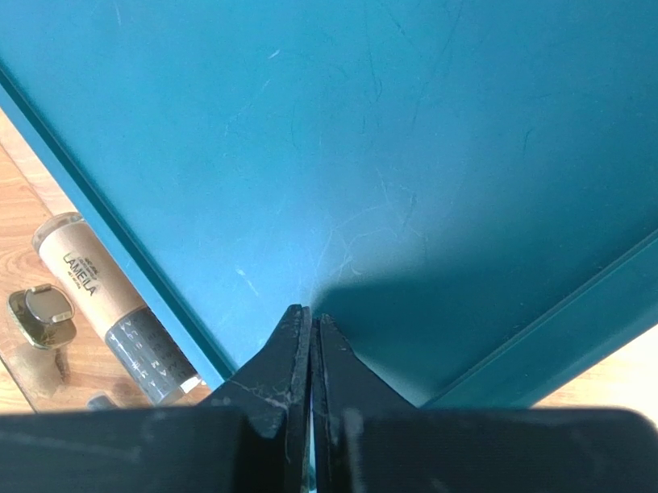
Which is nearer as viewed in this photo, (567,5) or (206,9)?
(567,5)

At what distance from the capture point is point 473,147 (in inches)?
4.92

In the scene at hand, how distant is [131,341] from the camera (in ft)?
0.859

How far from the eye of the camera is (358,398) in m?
0.082

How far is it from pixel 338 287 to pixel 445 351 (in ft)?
0.112

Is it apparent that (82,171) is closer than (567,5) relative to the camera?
No

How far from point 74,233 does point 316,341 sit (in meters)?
0.214

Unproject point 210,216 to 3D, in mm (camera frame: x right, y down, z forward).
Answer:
(-38, -10, 166)

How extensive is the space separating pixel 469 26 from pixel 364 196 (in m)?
0.048

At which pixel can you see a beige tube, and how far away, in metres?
[103, 303], 0.266 metres

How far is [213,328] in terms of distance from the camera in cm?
17.2

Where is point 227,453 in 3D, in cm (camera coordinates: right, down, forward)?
(-0.7, 1.4, 3.5)

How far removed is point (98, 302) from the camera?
26.6 cm

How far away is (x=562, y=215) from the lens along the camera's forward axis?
118 mm

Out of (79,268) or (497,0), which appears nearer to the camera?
(497,0)

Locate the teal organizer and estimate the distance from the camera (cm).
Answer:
[443, 153], 12.9 cm

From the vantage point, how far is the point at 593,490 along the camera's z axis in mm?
31

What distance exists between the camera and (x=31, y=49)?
0.628 feet
